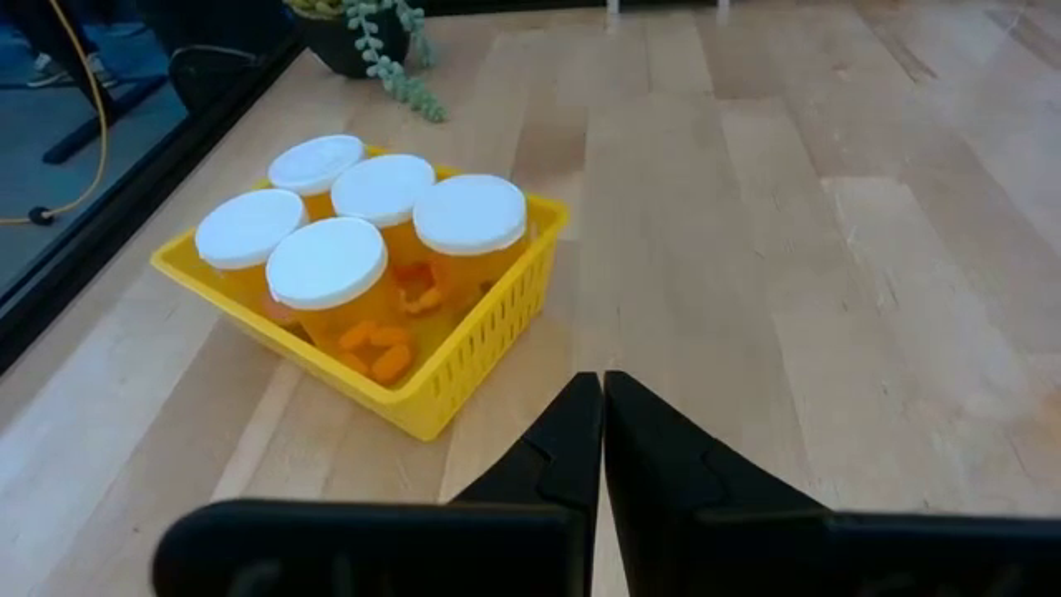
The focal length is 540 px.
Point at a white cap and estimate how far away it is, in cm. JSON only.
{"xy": [259, 216], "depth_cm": 22.6}
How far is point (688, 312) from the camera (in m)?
0.258
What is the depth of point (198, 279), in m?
0.235
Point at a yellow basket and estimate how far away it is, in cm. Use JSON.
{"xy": [421, 405], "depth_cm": 18.3}
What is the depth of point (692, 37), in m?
0.473
